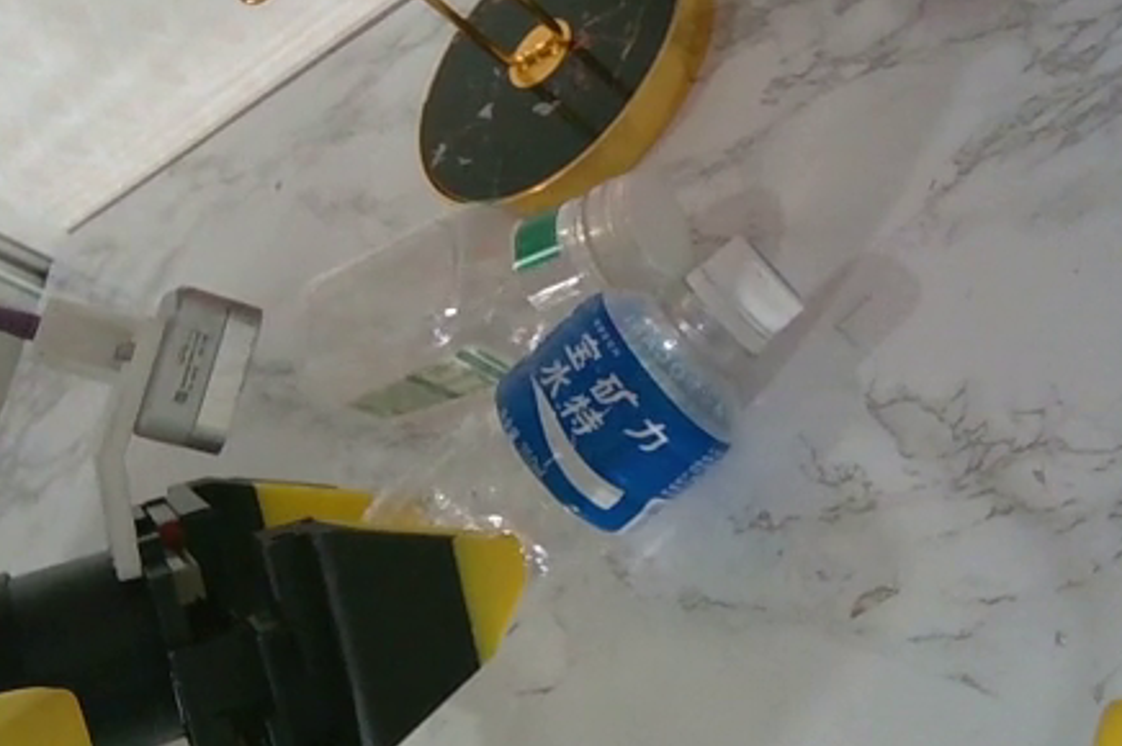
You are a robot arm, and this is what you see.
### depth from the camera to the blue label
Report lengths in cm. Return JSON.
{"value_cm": 28.9}

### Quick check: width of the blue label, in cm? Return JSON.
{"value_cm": 5.8}

